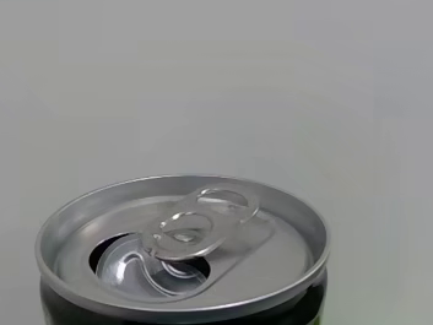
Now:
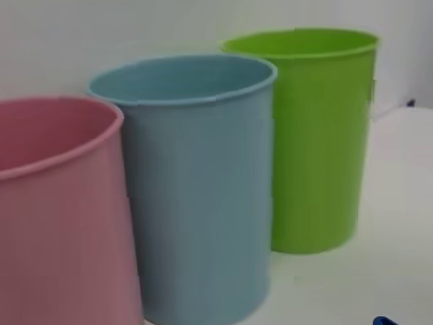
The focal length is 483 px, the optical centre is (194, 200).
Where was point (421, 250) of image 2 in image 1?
out of view
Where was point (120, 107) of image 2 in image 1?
out of view
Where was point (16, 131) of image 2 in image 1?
out of view
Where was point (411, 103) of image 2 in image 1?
out of view
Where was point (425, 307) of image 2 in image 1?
out of view
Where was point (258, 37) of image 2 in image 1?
out of view
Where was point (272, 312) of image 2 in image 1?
out of view
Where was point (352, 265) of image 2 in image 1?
out of view
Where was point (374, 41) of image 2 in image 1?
out of view
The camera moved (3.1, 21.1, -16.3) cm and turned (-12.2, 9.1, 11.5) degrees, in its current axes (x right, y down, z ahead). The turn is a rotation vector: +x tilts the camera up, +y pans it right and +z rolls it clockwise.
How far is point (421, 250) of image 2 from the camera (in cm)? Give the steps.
Same point in image 1: out of view, so can't triangulate
Depth ≈ 53.5 cm
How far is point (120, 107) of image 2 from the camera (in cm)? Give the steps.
Same point in image 1: out of view, so can't triangulate
Depth ≈ 35.7 cm
